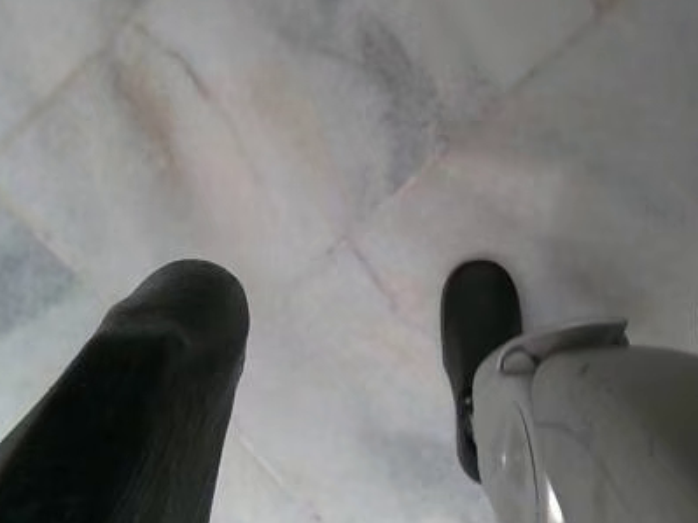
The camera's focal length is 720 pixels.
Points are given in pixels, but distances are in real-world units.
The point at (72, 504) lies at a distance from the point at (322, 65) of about 586 mm.
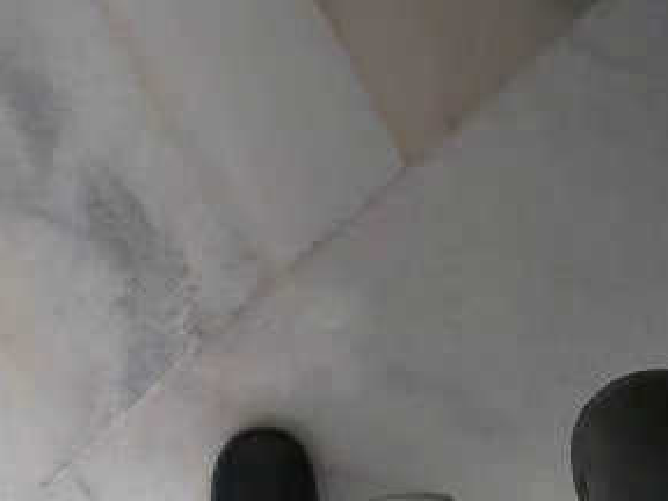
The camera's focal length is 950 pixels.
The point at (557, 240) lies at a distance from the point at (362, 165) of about 132 mm.
